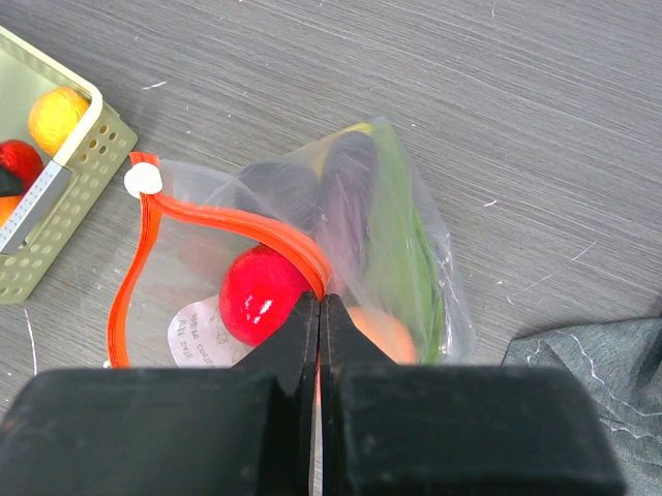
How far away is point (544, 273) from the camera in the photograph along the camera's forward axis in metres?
0.361

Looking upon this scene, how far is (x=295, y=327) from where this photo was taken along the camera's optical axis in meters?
0.108

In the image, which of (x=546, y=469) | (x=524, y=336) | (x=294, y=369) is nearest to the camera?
(x=546, y=469)

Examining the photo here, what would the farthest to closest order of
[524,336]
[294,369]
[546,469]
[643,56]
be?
[643,56], [524,336], [294,369], [546,469]

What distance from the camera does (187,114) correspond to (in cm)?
39.4

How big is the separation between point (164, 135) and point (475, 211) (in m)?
0.303

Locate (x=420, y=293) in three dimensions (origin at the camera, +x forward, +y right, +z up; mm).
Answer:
(344, 80, -35)

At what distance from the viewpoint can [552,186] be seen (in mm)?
370

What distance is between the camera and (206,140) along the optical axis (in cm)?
39.0

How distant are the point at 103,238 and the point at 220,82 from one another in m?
0.188

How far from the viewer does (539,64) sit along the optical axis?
384 millimetres

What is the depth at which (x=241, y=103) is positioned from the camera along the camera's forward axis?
393mm

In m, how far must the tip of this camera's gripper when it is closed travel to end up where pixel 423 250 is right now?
0.227

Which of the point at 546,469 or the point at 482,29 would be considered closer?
the point at 546,469

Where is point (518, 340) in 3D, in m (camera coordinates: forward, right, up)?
(0.353, 0.169, -0.077)

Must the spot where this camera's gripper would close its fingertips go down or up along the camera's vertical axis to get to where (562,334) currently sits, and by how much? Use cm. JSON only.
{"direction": "down", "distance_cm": 5.0}

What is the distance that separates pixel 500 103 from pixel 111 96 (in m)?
0.379

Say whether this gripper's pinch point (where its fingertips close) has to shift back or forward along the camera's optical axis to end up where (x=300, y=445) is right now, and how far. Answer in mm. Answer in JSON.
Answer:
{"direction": "back", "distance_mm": 87}

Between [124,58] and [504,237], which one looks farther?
[124,58]

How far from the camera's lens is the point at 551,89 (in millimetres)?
381

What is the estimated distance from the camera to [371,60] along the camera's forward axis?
15.45 inches

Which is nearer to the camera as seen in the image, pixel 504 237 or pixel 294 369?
pixel 294 369

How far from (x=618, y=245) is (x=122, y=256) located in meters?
0.454

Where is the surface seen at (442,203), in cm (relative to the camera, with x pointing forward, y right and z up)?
(37.3, 10.7, 4.6)

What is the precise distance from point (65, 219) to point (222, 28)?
238 millimetres

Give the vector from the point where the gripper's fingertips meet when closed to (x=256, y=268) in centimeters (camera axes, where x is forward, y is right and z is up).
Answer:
(12.7, -4.5, 0.7)

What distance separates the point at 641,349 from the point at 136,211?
46.2 centimetres
